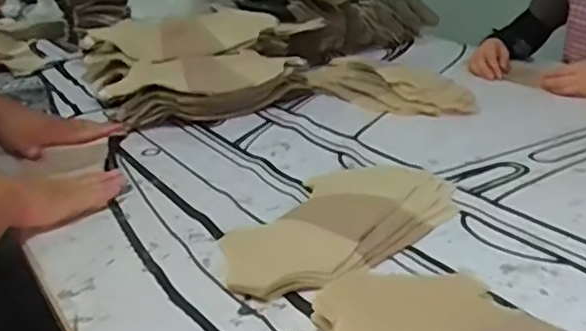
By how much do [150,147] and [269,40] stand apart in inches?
15.42

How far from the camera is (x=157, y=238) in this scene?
2.344 ft

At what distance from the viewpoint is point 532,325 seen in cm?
45.0

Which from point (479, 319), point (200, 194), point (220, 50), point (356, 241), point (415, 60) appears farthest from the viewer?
point (415, 60)

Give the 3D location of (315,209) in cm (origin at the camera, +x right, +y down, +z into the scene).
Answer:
(2.6, 5.1, 72.8)

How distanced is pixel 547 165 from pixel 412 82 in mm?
337

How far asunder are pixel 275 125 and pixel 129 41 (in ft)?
1.153

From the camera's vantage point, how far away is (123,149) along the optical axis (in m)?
1.003

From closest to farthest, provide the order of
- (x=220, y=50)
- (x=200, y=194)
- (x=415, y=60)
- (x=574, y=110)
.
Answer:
1. (x=200, y=194)
2. (x=574, y=110)
3. (x=220, y=50)
4. (x=415, y=60)

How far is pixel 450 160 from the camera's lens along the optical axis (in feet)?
2.908

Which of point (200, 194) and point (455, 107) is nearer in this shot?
point (200, 194)

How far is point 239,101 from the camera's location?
1107mm

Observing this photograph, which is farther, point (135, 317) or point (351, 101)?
point (351, 101)

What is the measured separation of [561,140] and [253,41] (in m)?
0.596

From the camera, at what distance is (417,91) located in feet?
3.695

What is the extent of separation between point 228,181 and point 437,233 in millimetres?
315

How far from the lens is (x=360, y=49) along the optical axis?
5.232 feet

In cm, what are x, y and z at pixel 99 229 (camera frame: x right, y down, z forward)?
(-22.8, 7.5, 74.6)

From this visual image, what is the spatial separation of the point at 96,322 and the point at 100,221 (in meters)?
0.214

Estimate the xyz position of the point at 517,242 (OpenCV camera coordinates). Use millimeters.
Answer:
(242, 83, 682)

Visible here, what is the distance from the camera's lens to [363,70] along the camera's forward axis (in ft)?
4.154

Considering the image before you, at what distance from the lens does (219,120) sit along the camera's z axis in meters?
1.103

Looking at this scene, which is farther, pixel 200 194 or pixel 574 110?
pixel 574 110
